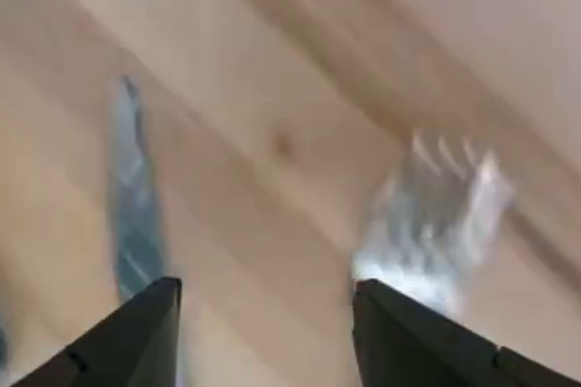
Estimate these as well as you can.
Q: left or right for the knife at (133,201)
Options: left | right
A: left
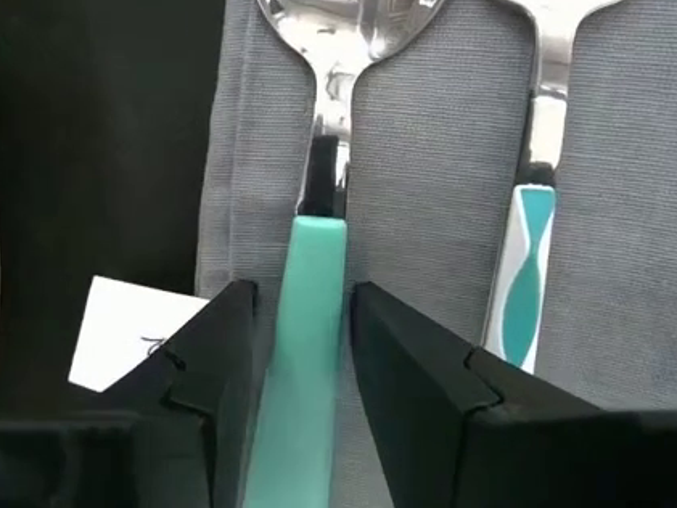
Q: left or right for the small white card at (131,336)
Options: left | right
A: left
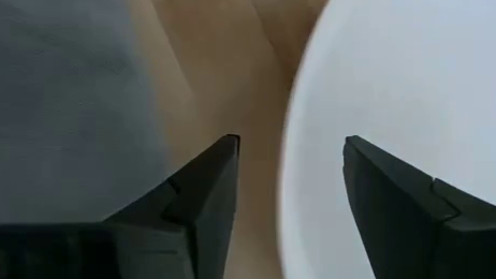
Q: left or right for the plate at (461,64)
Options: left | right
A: right
